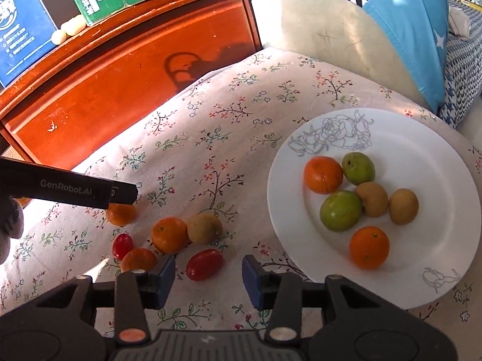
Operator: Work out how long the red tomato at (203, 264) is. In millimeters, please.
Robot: 31 millimeters
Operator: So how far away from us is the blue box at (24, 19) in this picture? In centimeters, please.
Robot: 25.6 centimeters
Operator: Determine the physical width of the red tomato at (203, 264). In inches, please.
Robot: 0.8 inches
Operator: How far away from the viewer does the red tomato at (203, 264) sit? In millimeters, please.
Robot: 191 millimeters
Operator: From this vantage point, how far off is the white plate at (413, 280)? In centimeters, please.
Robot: 12.9 centimeters
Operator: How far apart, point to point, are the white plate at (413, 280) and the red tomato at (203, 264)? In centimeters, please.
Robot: 16.0 centimeters
